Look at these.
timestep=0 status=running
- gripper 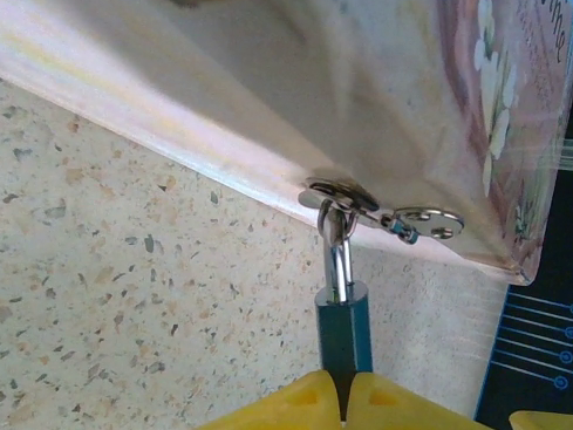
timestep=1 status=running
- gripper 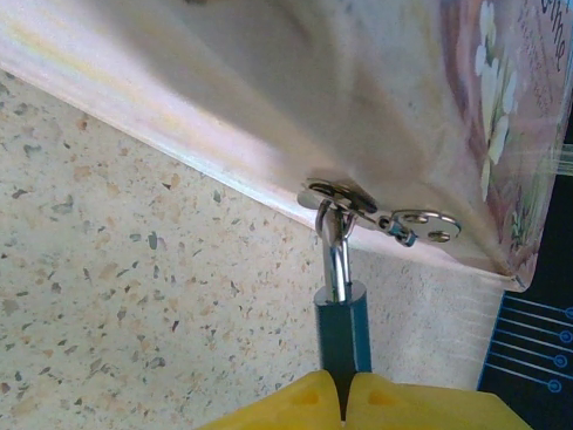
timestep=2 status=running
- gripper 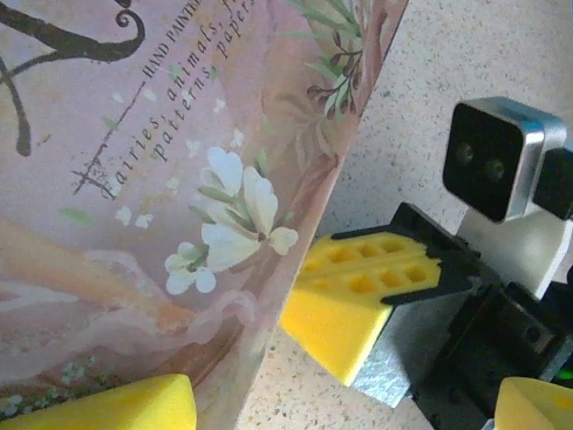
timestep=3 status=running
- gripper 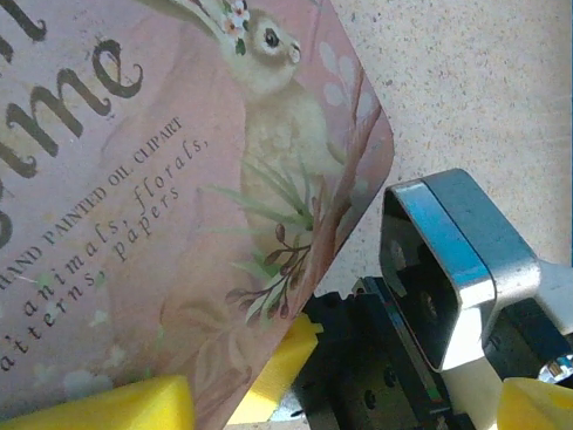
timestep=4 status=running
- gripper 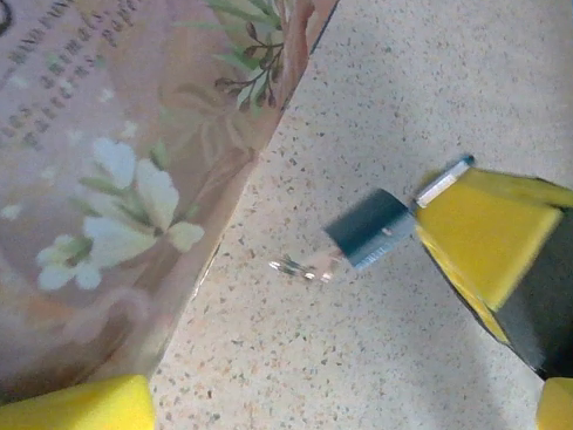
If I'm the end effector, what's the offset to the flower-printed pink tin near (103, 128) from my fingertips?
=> 0.055 metres left, 0.047 metres up, 0.034 metres forward
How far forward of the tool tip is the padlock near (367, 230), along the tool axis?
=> about 0.059 metres
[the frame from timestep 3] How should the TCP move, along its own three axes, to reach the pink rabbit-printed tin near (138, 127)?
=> 0.041 metres left, 0.050 metres up, 0.022 metres forward
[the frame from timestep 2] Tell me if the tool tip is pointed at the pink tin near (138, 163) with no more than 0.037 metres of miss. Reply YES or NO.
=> NO
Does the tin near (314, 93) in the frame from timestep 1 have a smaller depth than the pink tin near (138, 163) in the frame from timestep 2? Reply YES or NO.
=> YES
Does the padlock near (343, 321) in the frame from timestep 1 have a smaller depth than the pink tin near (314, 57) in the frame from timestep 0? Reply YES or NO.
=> NO
